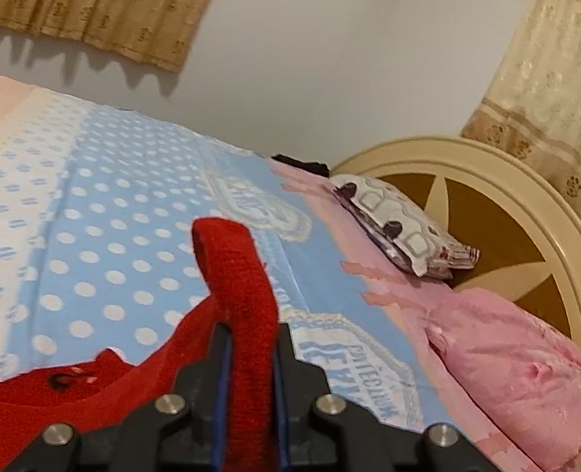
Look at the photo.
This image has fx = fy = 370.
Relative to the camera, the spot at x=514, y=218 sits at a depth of 116.0 centimetres.
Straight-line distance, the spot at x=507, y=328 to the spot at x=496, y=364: 10.4 centimetres.
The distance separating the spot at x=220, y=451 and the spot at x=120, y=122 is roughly 117.3 centimetres.
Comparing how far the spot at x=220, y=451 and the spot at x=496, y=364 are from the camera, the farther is the spot at x=496, y=364.
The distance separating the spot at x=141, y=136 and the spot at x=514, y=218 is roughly 130.1 centimetres.
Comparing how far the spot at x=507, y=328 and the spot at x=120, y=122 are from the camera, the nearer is the spot at x=507, y=328.
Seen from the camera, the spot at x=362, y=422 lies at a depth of 7.0 centimetres.
